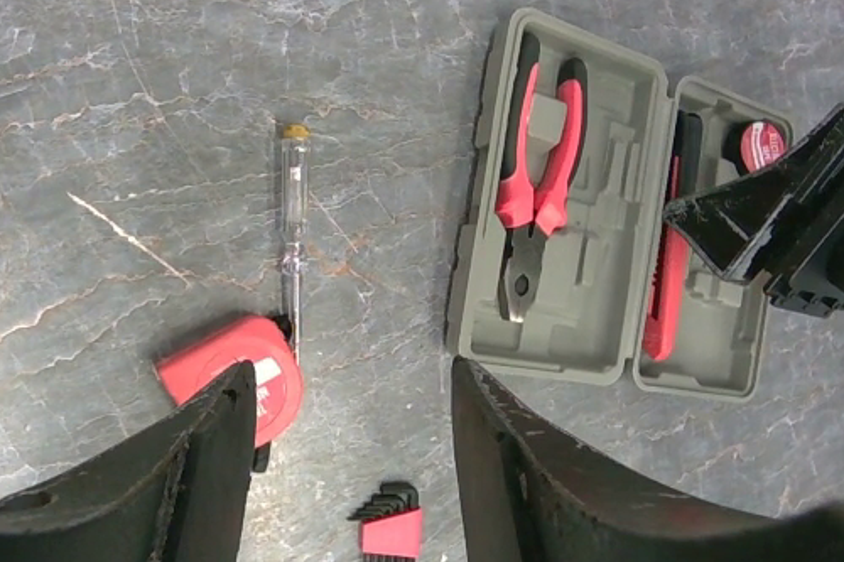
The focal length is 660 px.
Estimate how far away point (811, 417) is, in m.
0.53
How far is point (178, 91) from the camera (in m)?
0.31
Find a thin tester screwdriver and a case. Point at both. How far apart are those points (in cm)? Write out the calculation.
Thin tester screwdriver: pixel (296, 135), depth ≈ 32.3 cm
Case: pixel (581, 333), depth ≈ 41.1 cm
Offset in the image plane ≈ 19.7 cm
Depth offset = 41.1 − 32.3 = 8.8 cm
Straight-line distance = √(offset in the image plane² + depth offset²) = √(19.7² + 8.8²) = 21.6 cm
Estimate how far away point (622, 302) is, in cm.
40.9
